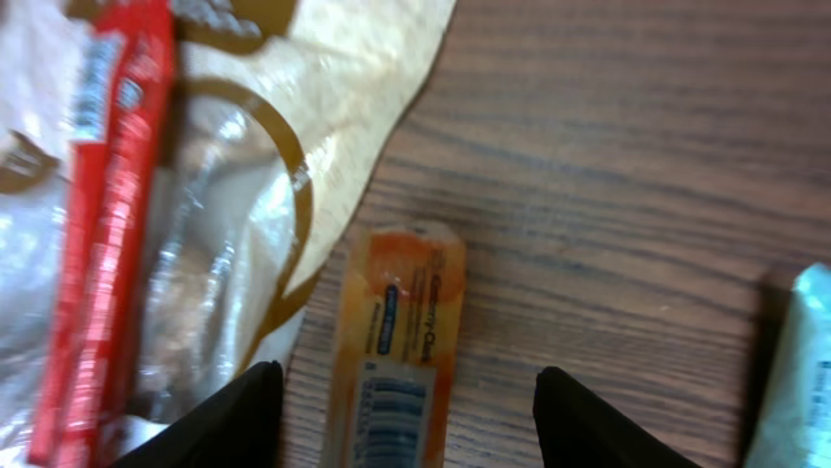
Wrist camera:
Give the end-effector-frame move to the barcode at pixel (101, 53), all three parts. (Unit: centimetres) No need to be exact. -> left by 9, up by 7, forward by 5
Is the fingertip distance to the packet at pixel (396, 332) shorter than 4.4 cm? Return a boolean. -> True
